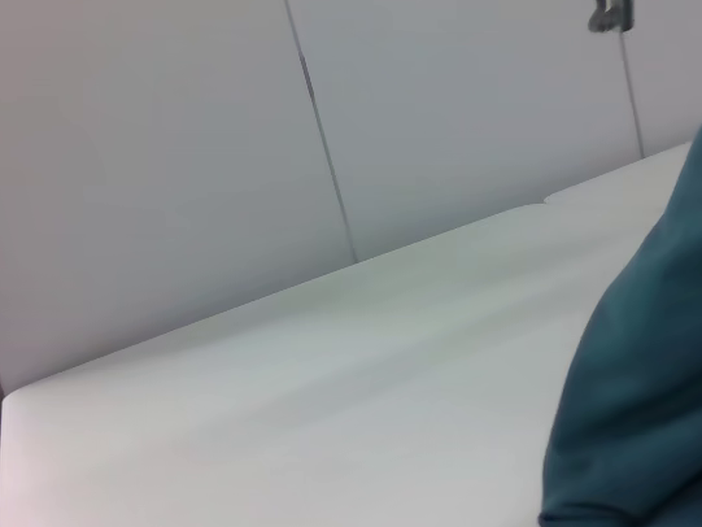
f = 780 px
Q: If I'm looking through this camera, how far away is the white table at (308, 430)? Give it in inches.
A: 18.4 in
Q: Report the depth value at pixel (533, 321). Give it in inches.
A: 21.2 in
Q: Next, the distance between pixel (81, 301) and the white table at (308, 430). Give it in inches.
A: 15.7 in
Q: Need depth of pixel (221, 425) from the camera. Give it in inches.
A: 20.2 in
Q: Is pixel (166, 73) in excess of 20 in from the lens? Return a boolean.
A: true
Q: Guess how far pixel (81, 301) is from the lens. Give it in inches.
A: 30.7 in
